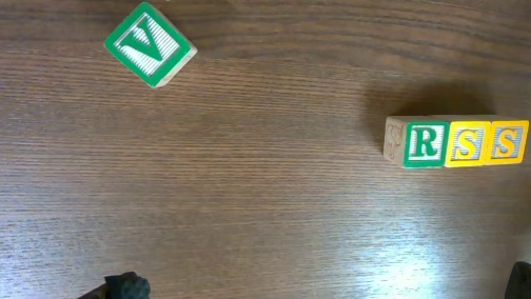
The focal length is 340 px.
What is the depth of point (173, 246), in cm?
23.2
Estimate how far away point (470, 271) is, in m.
0.297
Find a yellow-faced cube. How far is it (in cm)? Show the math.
Position in the image: (509, 132)
Edges: (504, 163), (510, 120)
Size in pixels = √((510 − 504)² + (163 − 120)²) = 43 px
Actual size ≈ 2.9 cm
Depth = focal length × actual size / size in pixels = 340 × 2.9 / 43 = 22.9 cm
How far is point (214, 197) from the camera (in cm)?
22.9
